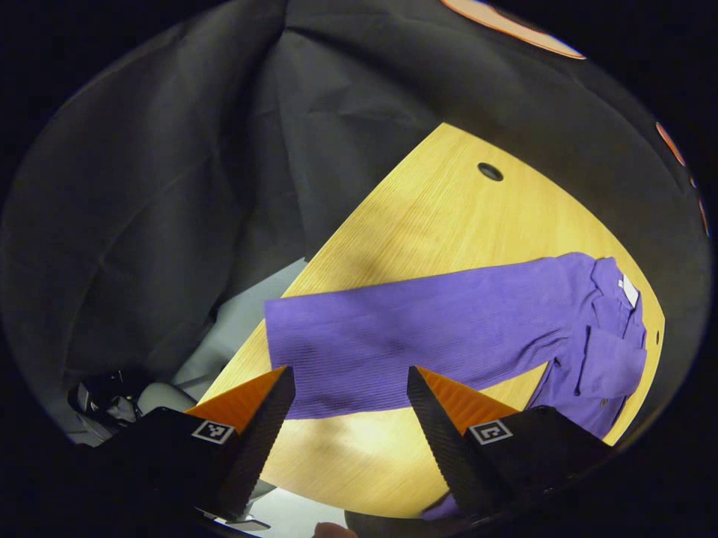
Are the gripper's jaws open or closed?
The gripper's jaws are open.
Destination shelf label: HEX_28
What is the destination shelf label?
The destination shelf label is HEX_28.
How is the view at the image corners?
Dark, with heavy fisheye vignetting.
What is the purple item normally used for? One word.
Wearing
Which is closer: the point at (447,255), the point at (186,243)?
point at (447,255)
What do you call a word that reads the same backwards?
A word that reads the same backwards is called a palindrome.
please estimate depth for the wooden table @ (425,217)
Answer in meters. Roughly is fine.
0.31
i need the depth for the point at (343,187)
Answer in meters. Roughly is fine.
0.76
